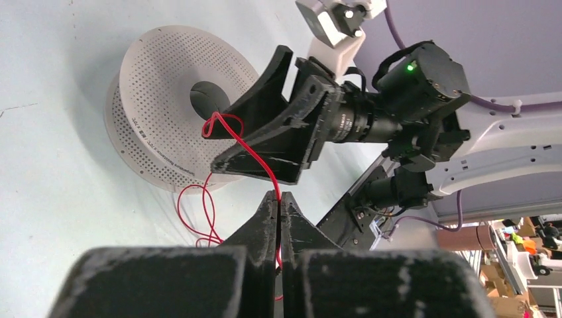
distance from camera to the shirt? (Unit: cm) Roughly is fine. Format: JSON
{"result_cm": null}
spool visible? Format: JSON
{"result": true}
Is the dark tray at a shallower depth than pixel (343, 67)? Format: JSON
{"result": null}
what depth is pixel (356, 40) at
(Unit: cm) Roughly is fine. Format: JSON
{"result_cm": 24}
